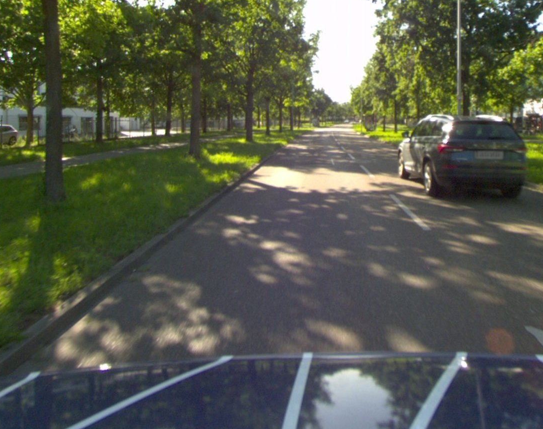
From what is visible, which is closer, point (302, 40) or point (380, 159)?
point (380, 159)

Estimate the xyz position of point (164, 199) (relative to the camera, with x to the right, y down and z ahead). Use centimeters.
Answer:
(-201, -33, 903)

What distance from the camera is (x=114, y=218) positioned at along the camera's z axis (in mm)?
7483

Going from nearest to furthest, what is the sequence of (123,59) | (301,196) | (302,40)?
(301,196) < (123,59) < (302,40)

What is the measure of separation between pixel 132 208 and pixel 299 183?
5111 millimetres

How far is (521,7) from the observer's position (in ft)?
63.6

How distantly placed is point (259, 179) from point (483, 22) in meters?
13.8

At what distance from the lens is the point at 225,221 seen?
807cm

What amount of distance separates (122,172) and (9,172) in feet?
11.5

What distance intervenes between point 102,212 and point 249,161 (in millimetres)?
8672

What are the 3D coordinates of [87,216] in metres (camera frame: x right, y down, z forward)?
(-2.99, -0.02, 7.91)

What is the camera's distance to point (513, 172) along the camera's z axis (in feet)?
21.6

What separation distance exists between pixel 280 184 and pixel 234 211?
350 centimetres

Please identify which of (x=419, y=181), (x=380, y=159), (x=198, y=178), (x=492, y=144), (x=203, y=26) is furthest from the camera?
(x=380, y=159)

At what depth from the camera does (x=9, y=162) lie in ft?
53.2

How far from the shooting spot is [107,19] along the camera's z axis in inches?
349

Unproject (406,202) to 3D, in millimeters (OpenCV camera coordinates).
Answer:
(2706, -243, 8960)

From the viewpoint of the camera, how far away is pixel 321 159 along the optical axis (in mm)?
18523

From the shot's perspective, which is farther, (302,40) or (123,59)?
(302,40)

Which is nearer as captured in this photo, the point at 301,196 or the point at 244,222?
the point at 244,222

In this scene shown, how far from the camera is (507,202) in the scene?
6620 mm

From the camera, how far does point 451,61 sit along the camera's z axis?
71.2 feet

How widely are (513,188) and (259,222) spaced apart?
13.3 ft
